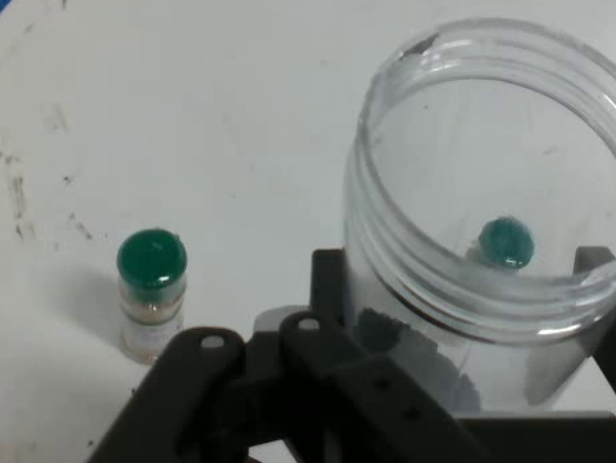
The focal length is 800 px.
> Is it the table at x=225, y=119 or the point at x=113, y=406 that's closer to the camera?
point at x=113, y=406
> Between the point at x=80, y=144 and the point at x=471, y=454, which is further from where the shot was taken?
point at x=80, y=144
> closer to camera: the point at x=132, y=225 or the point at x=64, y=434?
point at x=64, y=434
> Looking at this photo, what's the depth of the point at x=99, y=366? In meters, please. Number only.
0.507
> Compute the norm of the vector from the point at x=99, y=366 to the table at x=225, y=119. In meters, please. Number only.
0.213
